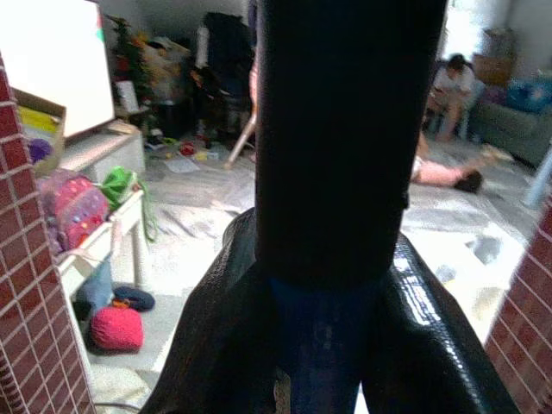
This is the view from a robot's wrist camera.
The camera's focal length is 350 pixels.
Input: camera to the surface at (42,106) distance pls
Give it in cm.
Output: 98.5 cm
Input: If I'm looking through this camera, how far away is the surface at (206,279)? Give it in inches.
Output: 2.6 in
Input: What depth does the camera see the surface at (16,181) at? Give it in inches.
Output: 21.5 in
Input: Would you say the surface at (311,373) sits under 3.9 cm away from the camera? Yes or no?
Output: no
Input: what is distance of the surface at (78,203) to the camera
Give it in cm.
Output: 83.8 cm
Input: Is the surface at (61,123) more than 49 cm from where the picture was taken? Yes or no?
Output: yes
